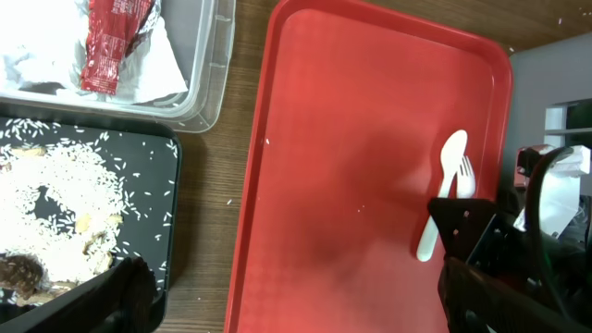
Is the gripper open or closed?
The gripper is open.

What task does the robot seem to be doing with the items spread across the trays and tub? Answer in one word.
Sorting

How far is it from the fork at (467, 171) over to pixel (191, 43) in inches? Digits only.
13.2

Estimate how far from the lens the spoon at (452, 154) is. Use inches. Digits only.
13.9

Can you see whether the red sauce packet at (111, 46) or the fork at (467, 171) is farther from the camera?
fork

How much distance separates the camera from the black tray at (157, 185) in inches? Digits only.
11.3

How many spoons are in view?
There is one spoon.

